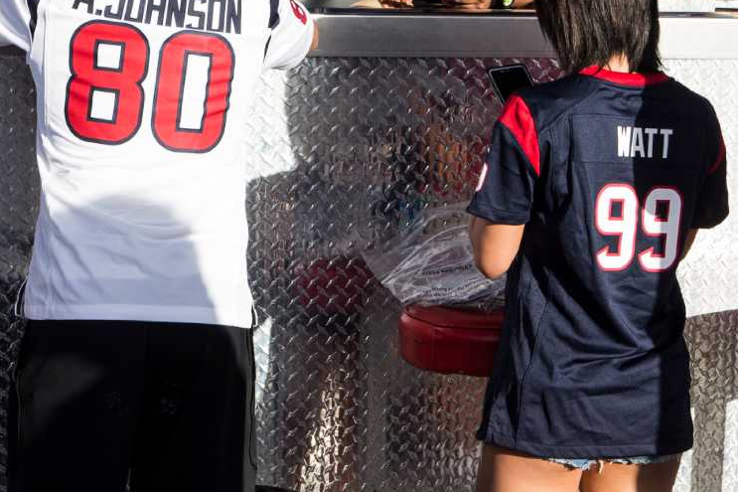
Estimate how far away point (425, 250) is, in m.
4.055
